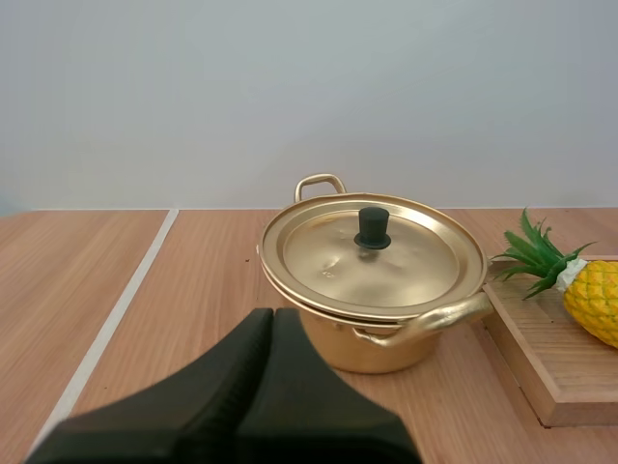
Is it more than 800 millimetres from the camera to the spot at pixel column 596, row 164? no
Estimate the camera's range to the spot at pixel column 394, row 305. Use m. 0.235 metres
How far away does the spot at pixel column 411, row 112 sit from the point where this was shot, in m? 0.441 metres
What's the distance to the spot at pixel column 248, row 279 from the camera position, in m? 0.369 metres
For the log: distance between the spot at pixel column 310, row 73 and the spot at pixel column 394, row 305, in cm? 28.7 centimetres
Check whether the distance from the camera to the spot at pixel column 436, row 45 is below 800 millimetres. yes
